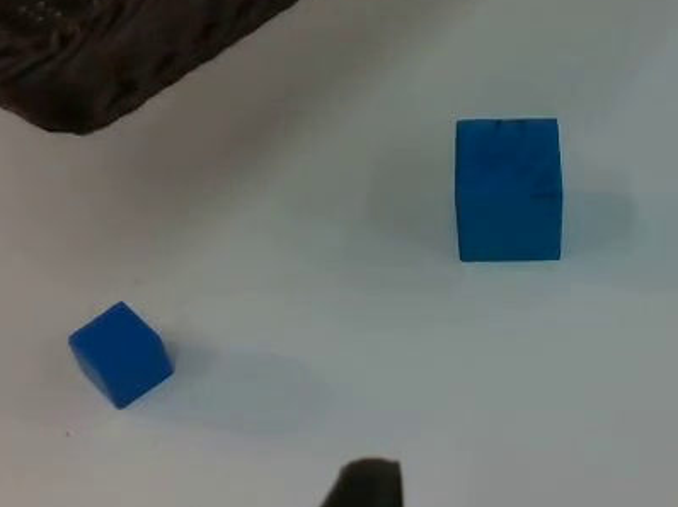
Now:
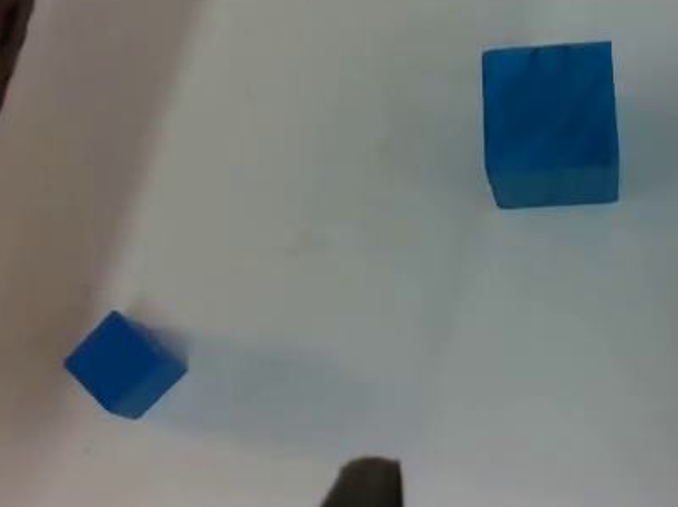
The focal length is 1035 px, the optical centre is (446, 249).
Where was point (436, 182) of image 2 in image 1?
[411, 244]
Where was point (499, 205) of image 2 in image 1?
[462, 258]
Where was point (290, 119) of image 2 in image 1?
[291, 199]
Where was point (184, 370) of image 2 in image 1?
[171, 371]
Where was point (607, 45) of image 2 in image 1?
[554, 121]
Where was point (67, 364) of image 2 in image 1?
[71, 340]
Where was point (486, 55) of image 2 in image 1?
[460, 125]
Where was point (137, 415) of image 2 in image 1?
[122, 405]
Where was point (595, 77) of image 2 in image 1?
[544, 141]
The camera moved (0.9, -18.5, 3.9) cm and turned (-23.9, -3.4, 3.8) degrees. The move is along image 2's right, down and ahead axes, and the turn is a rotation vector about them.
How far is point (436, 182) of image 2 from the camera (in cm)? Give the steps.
Same point in image 1: (411, 244)
Lens distortion: small
Corrected for the turn = (411, 244) rotated by (23.9, 3.4, -3.8) degrees = (457, -215)
Disparity in y = -215 - 182 = -397 px
Pixels from centre = -215 - 249 = -464 px
Depth = (focal length * move down - pixels from centre * move ahead) / disparity = (1035 * (-18.5) - (-464) * 3.9) / (-397) = (-19147.5 - (-1809.6)) / (-397) = -17337.9 / (-397) = 43.7 cm
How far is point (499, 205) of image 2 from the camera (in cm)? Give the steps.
Same point in image 1: (462, 258)
Lens distortion: small
Corrected for the turn = (462, 258) rotated by (23.9, 3.4, -3.8) degrees = (514, -203)
Disparity in y = -203 - 205 = -408 px
Pixels from centre = -203 - 249 = -452 px
Depth = (focal length * move down - pixels from centre * move ahead) / disparity = (1035 * (-18.5) - (-452) * 3.9) / (-408) = (-19147.5 - (-1762.8)) / (-408) = -17384.7 / (-408) = 42.6 cm
